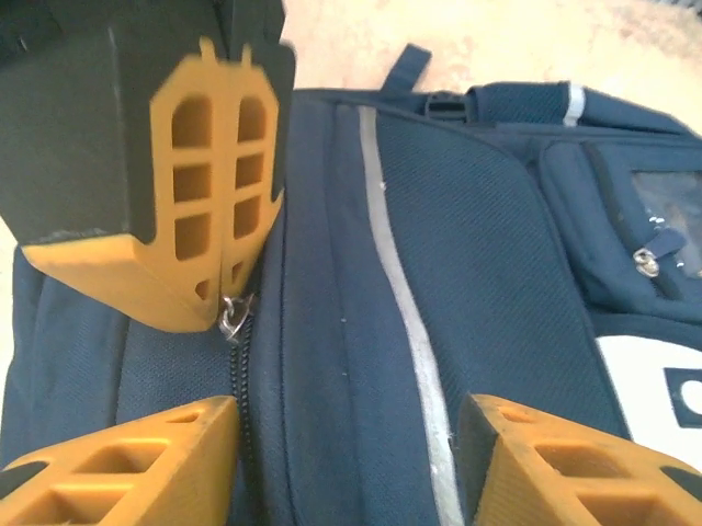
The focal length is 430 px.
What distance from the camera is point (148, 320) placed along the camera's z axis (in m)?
0.096

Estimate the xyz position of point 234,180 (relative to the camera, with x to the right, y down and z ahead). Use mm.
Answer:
(-27, -18, 97)

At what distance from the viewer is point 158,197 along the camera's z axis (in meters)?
0.077

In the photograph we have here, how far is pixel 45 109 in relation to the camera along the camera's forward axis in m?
0.068

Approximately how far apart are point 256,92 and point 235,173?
1.9 cm

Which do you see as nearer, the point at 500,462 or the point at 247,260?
the point at 500,462

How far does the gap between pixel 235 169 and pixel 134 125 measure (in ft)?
0.096

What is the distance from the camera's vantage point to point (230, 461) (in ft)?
0.271

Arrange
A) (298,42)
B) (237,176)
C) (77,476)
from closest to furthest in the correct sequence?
(77,476) → (237,176) → (298,42)

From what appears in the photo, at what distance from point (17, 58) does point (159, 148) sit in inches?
0.91

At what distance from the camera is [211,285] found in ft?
0.328

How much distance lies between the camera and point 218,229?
97mm

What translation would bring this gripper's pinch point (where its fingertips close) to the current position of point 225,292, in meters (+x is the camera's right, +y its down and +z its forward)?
(-0.033, -0.028, 0.014)

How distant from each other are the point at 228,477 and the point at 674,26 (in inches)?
26.36

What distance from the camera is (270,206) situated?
0.114 metres

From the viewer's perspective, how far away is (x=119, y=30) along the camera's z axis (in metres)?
0.064

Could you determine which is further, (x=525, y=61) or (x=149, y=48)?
(x=525, y=61)

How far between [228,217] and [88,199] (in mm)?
31

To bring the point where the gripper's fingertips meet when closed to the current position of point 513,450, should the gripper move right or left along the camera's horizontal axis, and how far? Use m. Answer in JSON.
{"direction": "right", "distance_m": 0.025}

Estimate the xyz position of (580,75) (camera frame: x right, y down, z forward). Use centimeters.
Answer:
(22.5, -18.5, 42.0)

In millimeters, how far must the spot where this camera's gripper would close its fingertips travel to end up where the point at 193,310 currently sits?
44

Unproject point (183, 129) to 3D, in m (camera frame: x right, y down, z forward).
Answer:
(-0.033, -0.026, 0.084)

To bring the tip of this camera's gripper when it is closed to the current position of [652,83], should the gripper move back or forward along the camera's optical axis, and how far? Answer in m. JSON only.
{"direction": "forward", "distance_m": 0.342}

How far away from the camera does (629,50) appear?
45.9cm

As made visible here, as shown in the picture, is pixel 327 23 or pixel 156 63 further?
pixel 327 23

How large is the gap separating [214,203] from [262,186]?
0.018m

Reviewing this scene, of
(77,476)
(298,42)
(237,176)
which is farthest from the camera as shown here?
(298,42)
